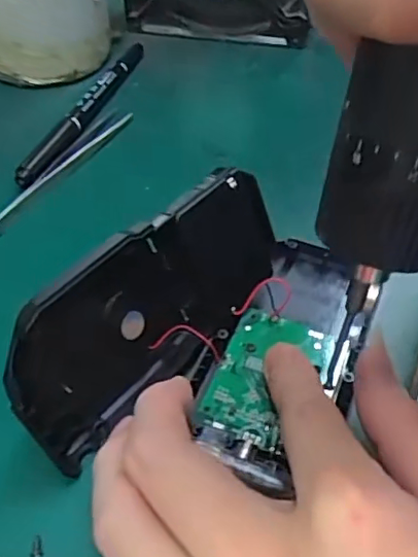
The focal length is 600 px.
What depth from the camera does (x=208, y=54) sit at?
391 millimetres

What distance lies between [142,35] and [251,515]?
33.4 centimetres

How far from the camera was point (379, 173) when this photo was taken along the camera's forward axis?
13.4cm

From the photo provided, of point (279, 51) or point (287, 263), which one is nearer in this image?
point (287, 263)

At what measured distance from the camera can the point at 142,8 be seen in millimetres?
390

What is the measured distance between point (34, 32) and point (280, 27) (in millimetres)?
154

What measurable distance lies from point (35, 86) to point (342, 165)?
0.265m

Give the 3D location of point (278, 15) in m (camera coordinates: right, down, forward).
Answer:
(0.045, -0.168, 0.380)

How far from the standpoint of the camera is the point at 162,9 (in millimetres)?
397

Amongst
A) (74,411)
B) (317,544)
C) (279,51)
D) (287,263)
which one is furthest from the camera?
(279,51)

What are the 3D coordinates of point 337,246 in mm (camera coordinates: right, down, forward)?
(32, -8, 148)

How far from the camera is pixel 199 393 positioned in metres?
0.217

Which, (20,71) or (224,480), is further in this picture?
(20,71)

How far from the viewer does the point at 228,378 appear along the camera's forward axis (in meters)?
0.221

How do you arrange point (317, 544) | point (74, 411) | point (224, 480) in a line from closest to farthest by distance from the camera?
point (317, 544), point (224, 480), point (74, 411)

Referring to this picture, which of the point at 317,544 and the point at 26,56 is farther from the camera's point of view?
the point at 26,56

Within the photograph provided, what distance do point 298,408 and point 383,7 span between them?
115 mm

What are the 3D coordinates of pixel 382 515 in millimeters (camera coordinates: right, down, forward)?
(39, 53, 131)

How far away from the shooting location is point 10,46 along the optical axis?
13.30 inches

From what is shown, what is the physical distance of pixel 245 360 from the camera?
0.226 metres

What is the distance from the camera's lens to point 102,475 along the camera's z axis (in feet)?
0.573

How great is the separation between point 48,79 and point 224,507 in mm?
282

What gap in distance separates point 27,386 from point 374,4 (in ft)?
0.467
